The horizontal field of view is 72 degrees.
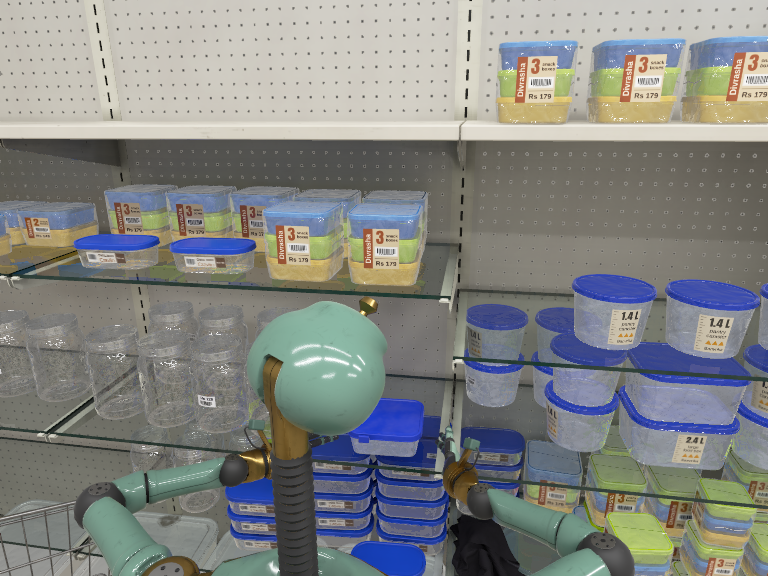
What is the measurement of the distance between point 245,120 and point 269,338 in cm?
93.0

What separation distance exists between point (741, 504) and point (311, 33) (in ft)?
4.292

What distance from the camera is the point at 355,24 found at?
120.6 centimetres

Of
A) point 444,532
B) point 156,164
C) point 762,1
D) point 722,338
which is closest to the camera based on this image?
point 722,338

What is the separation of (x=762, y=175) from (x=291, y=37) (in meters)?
1.098

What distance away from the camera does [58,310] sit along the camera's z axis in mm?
1591

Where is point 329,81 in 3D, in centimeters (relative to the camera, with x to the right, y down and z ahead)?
(-12.8, -48.6, 125.5)

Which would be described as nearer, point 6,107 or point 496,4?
point 496,4

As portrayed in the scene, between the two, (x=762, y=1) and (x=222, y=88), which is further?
(x=222, y=88)

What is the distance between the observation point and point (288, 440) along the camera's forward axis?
540mm

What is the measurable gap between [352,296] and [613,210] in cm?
67.4

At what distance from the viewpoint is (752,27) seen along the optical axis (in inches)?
42.66

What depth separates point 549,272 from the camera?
4.297 ft

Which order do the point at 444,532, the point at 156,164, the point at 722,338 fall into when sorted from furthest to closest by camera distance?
the point at 156,164 > the point at 444,532 > the point at 722,338

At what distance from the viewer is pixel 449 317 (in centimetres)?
138.8

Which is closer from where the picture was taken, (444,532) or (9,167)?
(444,532)

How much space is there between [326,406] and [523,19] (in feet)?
3.328

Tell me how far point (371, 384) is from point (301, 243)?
1.786 feet

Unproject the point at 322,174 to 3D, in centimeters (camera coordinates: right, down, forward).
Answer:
(-15.3, -28.3, 132.7)

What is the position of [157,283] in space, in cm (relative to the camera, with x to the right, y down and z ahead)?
(-44.2, -0.9, 104.0)

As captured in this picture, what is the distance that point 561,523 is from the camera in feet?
2.500

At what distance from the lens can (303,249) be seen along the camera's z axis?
3.291 ft

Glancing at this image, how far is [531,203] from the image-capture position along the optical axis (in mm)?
1265
